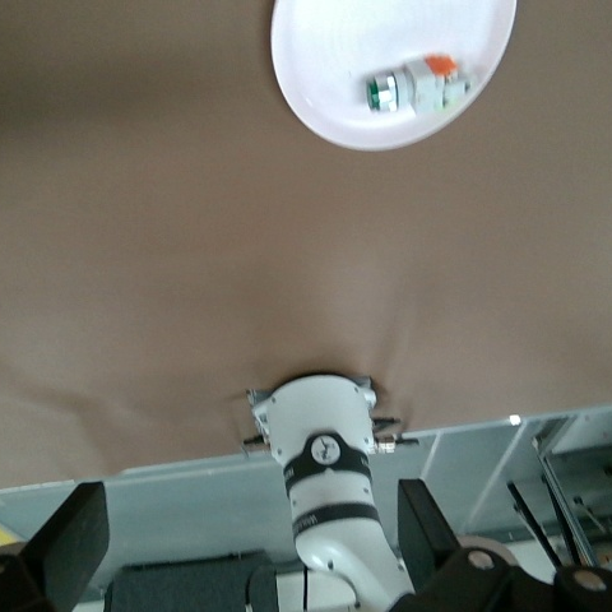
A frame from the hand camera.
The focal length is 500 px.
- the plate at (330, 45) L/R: Right.
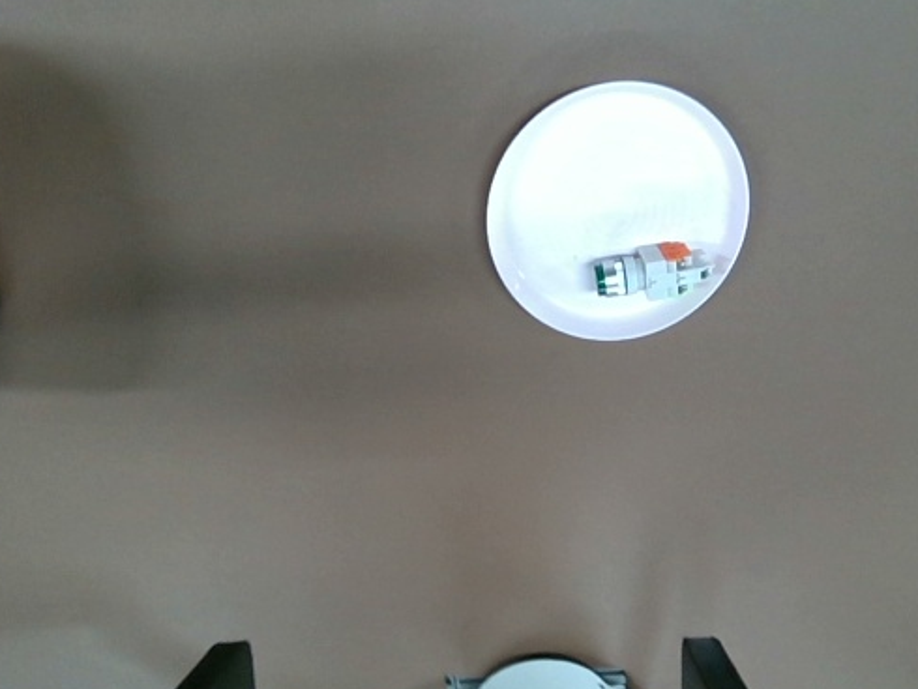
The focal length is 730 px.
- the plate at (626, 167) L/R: Right.
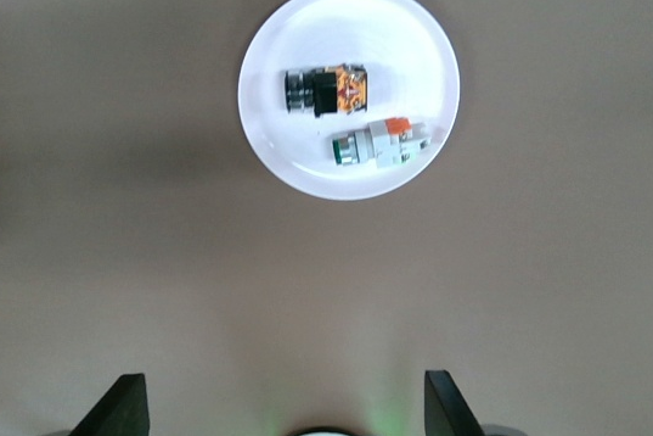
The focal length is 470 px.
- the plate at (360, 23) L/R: Right.
